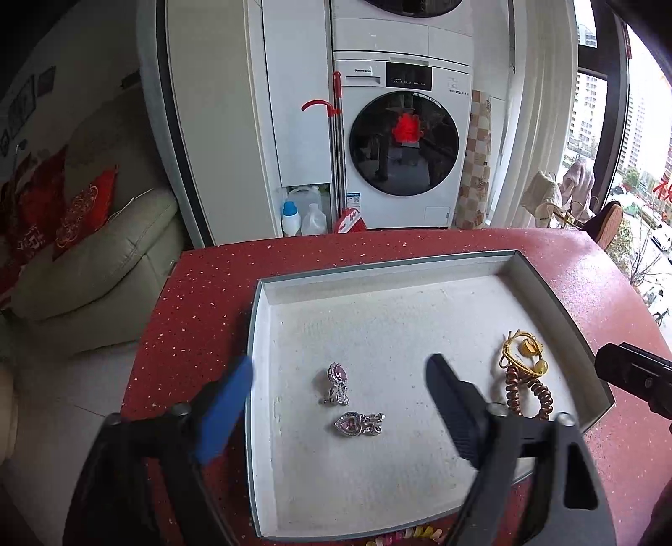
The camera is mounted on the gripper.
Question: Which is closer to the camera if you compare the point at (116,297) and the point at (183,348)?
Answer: The point at (183,348)

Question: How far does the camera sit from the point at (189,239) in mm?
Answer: 1004 millimetres

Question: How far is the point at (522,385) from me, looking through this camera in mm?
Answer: 172 millimetres

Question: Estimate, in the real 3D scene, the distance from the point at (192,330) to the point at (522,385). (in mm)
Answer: 324 millimetres

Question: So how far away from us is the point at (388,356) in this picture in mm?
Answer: 210 millimetres

